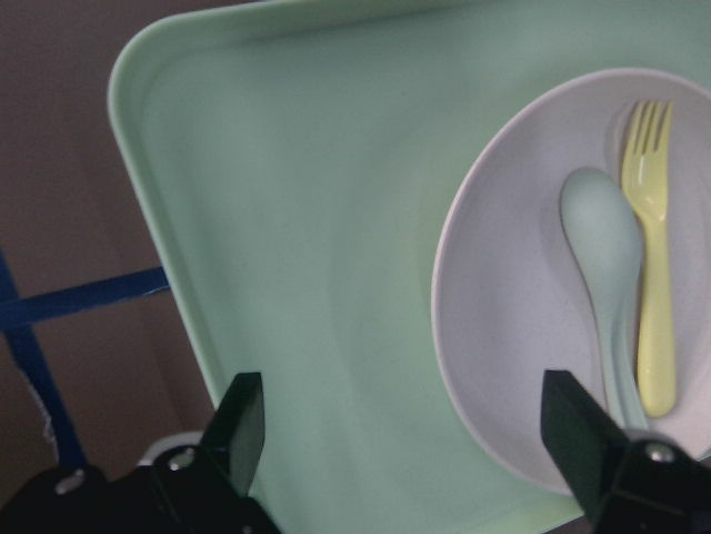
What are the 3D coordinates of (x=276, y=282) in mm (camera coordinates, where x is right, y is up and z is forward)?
(-38, -7, 221)

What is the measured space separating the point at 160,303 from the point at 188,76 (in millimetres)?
90

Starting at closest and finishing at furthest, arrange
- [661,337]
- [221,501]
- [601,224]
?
[221,501] < [601,224] < [661,337]

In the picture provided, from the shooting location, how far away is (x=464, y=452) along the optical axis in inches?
10.10

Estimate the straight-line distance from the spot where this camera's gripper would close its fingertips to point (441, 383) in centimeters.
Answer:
9.5

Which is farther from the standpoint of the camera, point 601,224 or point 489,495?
point 489,495

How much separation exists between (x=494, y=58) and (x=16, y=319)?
22.5 centimetres

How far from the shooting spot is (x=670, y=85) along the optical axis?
0.767 feet

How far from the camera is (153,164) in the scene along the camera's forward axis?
0.663 ft

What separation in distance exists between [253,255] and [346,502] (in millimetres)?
124

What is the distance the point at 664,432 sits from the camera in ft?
0.948

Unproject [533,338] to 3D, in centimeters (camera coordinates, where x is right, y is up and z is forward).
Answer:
(8.3, -3.6, 25.6)

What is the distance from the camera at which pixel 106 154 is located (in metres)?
0.197

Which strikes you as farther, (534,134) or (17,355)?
(534,134)

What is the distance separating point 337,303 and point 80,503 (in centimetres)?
14.2

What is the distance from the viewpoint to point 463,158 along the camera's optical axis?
23.6cm

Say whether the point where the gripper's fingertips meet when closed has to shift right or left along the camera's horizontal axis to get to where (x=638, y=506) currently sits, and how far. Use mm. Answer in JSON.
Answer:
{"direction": "right", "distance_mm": 32}

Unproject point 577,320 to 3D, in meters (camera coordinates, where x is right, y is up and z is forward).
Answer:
(0.107, -0.028, 0.261)

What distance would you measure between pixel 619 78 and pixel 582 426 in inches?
6.49

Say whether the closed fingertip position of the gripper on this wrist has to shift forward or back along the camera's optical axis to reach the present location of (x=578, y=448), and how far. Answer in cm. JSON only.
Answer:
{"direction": "back", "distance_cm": 3.1}

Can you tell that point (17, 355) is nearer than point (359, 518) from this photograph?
Yes

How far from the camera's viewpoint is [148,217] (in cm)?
19.8

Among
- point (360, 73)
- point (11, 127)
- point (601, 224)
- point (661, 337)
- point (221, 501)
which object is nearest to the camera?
point (221, 501)

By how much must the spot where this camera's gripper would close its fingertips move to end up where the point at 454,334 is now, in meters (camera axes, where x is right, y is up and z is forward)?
(0.030, 0.007, 0.077)

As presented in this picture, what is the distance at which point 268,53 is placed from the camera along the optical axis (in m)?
0.208

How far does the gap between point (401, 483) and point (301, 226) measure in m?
0.132

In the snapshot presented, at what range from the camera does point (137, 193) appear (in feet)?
0.644
